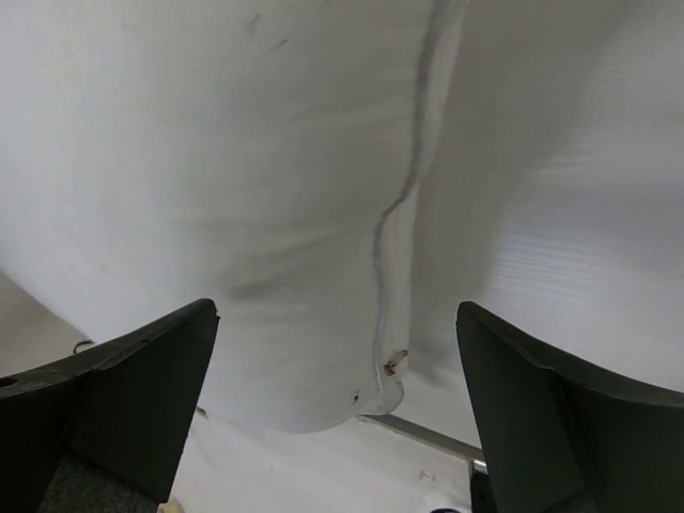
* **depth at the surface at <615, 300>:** 219 millimeters.
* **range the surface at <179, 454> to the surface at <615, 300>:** 218 millimeters.
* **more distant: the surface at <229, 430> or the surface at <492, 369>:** The surface at <229, 430>.
